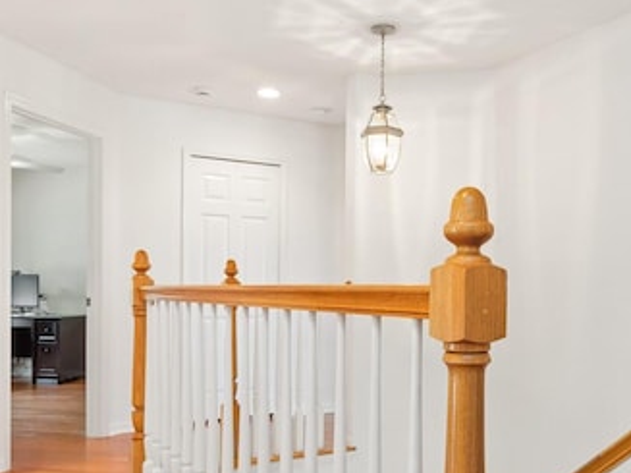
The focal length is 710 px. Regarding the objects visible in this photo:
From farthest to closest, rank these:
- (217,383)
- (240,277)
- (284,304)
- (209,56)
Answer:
(240,277)
(209,56)
(217,383)
(284,304)

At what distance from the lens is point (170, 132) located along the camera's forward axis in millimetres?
5623

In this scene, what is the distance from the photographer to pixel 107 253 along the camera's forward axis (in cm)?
517

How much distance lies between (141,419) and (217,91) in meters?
2.92

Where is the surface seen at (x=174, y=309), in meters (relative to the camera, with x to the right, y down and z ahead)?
(-0.48, 0.26, 2.49)

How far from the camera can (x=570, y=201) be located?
3789 mm

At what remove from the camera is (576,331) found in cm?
367

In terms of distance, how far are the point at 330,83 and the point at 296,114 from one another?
1.01m

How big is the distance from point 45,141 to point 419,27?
177 inches

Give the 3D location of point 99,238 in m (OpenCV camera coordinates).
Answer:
(-1.50, 0.02, 5.14)

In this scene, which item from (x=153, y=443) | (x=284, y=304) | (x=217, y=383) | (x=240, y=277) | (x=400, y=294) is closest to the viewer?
(x=400, y=294)

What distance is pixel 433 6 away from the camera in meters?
3.52

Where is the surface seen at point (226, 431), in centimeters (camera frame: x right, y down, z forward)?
(-24, 54, 197)

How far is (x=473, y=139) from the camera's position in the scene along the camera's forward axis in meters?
4.48

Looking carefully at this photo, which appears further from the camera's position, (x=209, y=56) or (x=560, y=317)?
(x=209, y=56)

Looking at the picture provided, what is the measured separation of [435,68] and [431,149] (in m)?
0.51

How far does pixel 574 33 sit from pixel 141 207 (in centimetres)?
328

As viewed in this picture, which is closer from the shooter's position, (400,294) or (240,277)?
(400,294)

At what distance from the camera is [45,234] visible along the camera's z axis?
881cm

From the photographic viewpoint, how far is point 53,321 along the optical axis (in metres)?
7.87

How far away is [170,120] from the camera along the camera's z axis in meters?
5.62

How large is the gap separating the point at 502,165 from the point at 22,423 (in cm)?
407

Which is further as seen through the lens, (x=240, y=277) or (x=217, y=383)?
(x=240, y=277)
